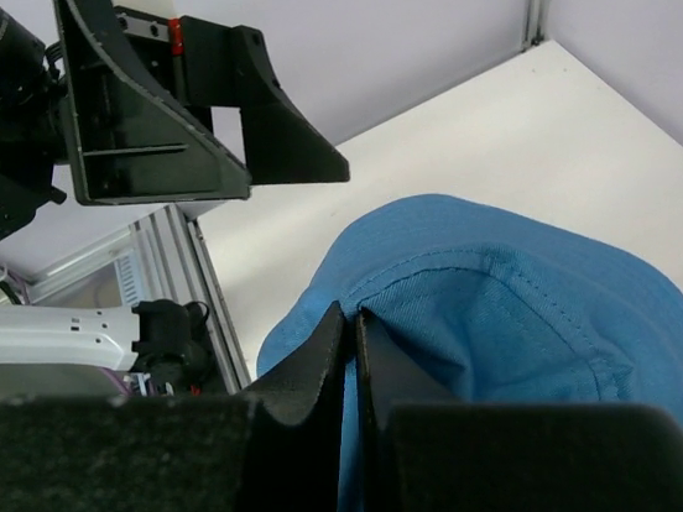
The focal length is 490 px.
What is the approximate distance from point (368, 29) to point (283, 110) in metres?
0.524

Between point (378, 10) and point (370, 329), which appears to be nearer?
point (370, 329)

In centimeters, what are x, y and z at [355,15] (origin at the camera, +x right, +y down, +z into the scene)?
(2.2, -36.3, 72.2)

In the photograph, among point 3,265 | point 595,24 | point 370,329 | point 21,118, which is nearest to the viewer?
point 370,329

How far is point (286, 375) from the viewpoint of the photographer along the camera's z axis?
89 mm

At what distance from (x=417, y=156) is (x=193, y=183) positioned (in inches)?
24.05

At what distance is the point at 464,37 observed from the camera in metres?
0.840

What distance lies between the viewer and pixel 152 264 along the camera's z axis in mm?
808

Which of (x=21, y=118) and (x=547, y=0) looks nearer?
(x=21, y=118)

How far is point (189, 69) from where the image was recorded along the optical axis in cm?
29.0

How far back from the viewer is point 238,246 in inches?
31.06

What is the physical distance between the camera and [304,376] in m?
0.088

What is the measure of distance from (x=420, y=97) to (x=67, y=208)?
0.638 metres

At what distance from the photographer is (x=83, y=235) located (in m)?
0.831

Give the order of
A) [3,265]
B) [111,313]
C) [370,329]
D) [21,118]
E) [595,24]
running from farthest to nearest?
[3,265] → [595,24] → [111,313] → [21,118] → [370,329]

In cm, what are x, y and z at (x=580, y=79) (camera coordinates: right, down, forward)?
(39.7, -29.2, 78.0)

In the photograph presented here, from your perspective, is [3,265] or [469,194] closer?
[469,194]

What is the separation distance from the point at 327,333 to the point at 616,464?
0.279 feet

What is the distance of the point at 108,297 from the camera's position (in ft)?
2.629

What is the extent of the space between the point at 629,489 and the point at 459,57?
0.944 metres

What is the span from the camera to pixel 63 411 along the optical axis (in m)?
0.035

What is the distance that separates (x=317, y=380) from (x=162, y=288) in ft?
2.454

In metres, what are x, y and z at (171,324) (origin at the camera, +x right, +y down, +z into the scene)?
(-0.208, 0.084, 0.600)
